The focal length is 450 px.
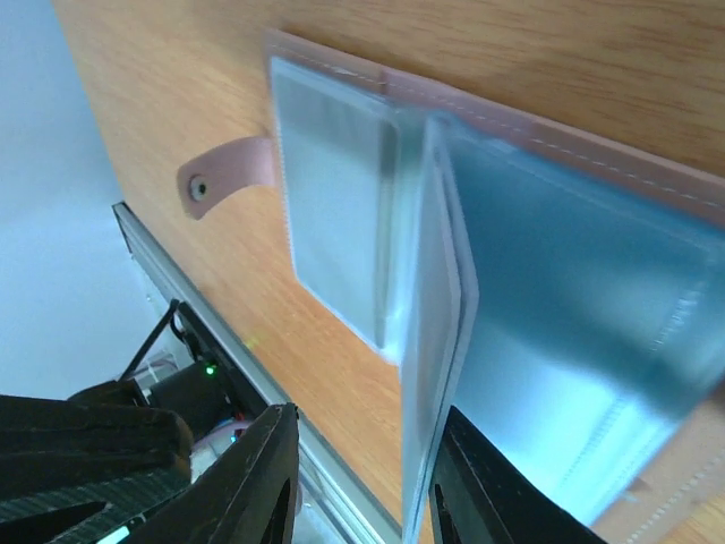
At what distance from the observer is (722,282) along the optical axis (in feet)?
0.230

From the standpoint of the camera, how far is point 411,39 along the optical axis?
0.104 m

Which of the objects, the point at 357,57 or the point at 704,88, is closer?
the point at 704,88

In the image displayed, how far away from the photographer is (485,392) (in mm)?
128

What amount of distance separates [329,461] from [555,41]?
0.288 metres

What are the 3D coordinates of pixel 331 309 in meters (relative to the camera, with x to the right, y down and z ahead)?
(-0.012, 0.017, 0.185)

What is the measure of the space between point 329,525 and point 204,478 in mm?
348

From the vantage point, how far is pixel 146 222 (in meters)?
0.464

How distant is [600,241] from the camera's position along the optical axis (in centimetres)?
8.3

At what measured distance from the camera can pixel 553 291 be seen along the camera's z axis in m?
0.095

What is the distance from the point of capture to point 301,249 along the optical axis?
179 millimetres

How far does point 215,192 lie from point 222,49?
0.198 ft

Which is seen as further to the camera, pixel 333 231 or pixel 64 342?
pixel 64 342

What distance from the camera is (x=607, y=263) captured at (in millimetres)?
83

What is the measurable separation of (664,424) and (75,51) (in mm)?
501

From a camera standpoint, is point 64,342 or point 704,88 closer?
point 704,88

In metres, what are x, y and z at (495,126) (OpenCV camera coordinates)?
(0.030, -0.031, 0.096)
